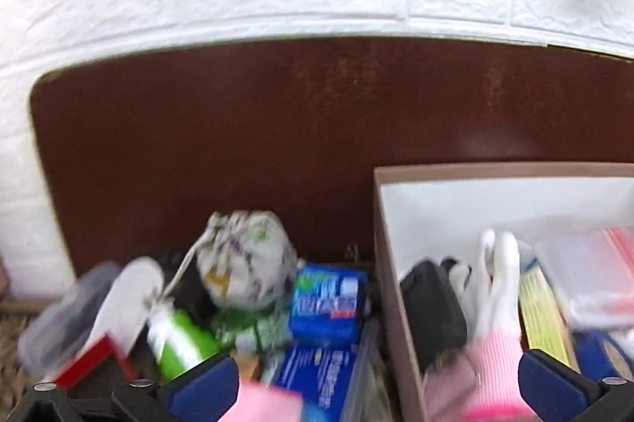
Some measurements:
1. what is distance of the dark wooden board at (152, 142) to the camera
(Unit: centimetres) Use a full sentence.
The range from the camera to the dark wooden board at (152, 142) is 36.4 cm.
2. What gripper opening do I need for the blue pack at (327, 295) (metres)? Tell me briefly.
The width of the blue pack at (327, 295) is 0.054 m.
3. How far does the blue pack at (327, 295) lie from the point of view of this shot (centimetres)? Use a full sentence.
Looking through the camera, the blue pack at (327, 295) is about 34.0 cm away.
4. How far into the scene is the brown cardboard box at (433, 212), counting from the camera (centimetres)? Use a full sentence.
Measured from the camera, the brown cardboard box at (433, 212) is 41.6 cm away.
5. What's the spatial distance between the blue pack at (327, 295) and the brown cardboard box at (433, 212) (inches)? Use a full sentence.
The distance of the blue pack at (327, 295) from the brown cardboard box at (433, 212) is about 5.4 in.
